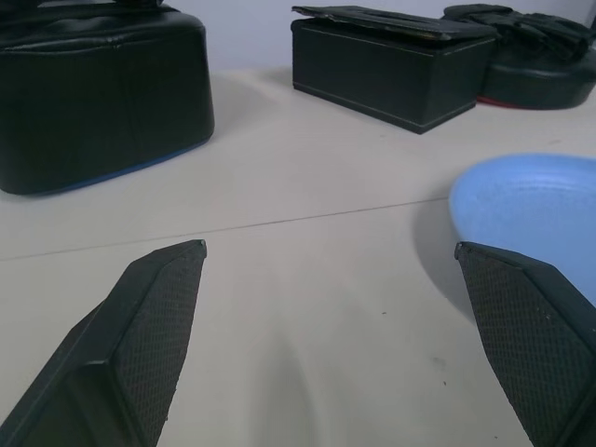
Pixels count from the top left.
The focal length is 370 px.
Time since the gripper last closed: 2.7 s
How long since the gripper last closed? The gripper last closed 2.7 s ago.
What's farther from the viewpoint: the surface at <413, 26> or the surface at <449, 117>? The surface at <449, 117>
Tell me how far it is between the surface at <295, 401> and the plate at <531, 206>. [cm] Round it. 21 centimeters
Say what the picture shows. The picture shows a gripper's dark fingers above a pale surface with a light blue dish-like object and some black objects behind it.
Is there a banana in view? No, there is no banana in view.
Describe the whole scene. Two dark gripper fingers reach over a pale, flat surface with a thin line running across it. A light blue rounded dish-like object sits on the right. Several black objects, including a box-shaped one, are lined up at the back.
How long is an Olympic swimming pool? An Olympic swimming pool is 50 metres long.
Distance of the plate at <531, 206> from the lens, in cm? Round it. 26 centimeters
